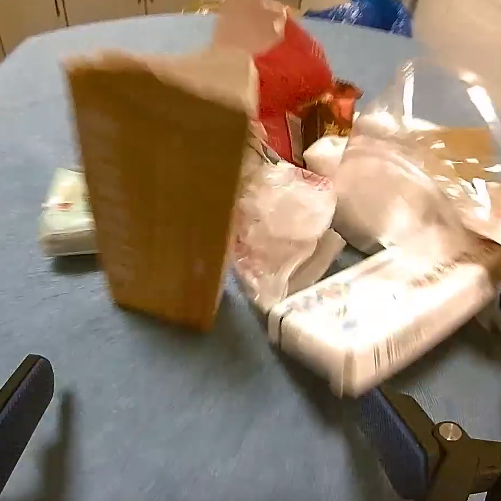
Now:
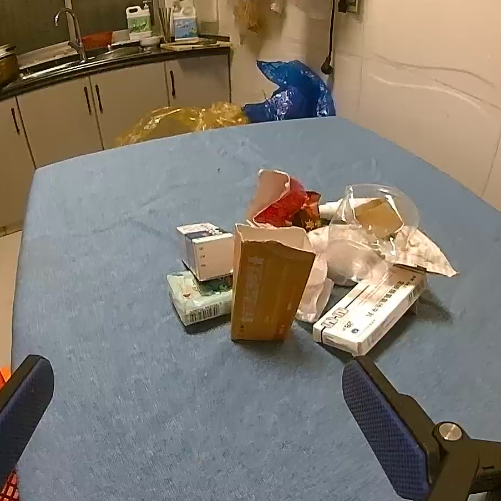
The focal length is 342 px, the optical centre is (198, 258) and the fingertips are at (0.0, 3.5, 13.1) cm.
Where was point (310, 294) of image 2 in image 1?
[283, 255]
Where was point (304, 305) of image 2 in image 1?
[264, 275]
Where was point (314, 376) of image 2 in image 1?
[238, 425]
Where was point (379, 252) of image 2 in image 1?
[448, 196]
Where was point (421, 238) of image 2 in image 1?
out of view
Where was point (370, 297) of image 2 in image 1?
[403, 272]
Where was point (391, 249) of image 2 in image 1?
[476, 205]
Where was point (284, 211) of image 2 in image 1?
[281, 90]
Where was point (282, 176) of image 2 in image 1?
[270, 9]
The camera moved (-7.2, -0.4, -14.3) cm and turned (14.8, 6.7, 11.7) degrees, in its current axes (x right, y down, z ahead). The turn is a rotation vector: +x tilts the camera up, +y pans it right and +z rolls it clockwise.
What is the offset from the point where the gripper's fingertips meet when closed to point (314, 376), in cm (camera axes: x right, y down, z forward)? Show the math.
In image 1: (238, 425)
Lens distortion: noticeable, but triangulation still works here
Without the rotation = (238, 425) rotated by (-14.8, -6.7, -11.7) degrees = (250, 539)
Shift in y = 539 − 376 = 163 px
Pixels from centre = 539 − 258 = 281 px
Depth = (focal length × move down − pixels from centre × move ahead) / shift = (342 × (-0.4) − 281 × (-14.3)) / 163 = (-136.8 − (-4018.3)) / 163 = 3881.5 / 163 = 23.8 cm
Right of the camera ≈ 8.8 cm
Down from the camera ≈ 8.9 cm
Offset = (right, down, depth) − fingertips = (8.8, 8.9, 23.8) − (0.0, 3.5, 13.1) = (8.8, 5.4, 10.7) cm
Between the fingers? no
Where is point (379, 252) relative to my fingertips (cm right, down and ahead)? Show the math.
In image 1: (448, 196)
Lens distortion: too large to triangulate
Estimated depth ≈ 29.7 cm
Right of the camera ≈ 17.4 cm
Down from the camera ≈ -0.6 cm
Offset = (right, down, depth) − fingertips = (17.4, -0.6, 29.7) − (0.0, 3.5, 13.1) = (17.4, -4.1, 16.6) cm
Between the fingers? no
